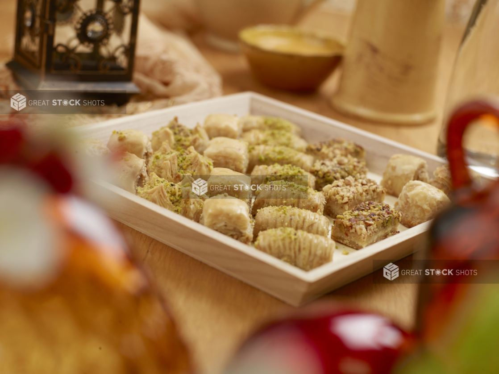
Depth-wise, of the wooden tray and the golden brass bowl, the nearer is the wooden tray.
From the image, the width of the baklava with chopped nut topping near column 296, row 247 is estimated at 21 mm.
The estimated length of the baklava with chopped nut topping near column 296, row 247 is 46 mm.
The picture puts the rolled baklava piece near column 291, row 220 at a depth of 488 mm.
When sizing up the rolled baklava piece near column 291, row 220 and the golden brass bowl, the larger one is the golden brass bowl.
